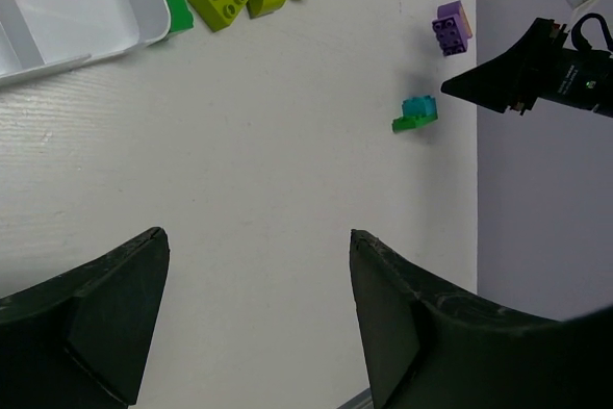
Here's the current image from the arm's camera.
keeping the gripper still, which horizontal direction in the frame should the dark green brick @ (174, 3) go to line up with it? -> Right.
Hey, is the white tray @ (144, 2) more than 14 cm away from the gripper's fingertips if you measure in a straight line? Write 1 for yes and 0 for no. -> 1
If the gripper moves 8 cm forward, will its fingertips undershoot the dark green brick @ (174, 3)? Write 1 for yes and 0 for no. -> 1
